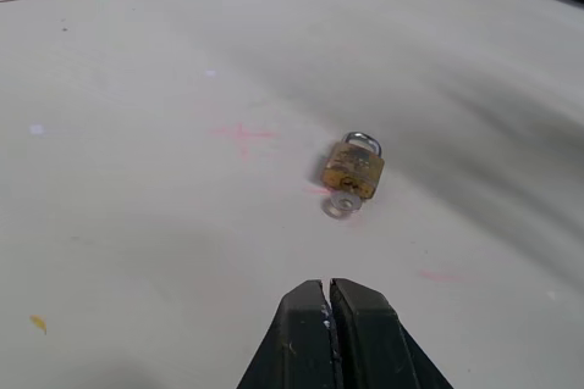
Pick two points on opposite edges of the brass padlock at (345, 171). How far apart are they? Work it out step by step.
Actual size ≈ 2.2 cm
Edge pixels: (326, 165), (377, 182)
Size in the image = sqrt((377 - 326)^2 + (182 - 165)^2) = 54 px
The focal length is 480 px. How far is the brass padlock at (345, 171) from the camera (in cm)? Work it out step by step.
Depth = focal length * actual size / size in the image = 480 * 2.2 / 54 = 19.6 cm
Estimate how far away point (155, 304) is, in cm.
14.0
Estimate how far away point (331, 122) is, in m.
0.234
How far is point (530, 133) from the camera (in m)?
0.283
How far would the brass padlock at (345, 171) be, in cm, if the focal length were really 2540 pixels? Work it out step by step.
Depth = focal length * actual size / size in the image = 2540 * 2.2 / 54 = 103.5 cm
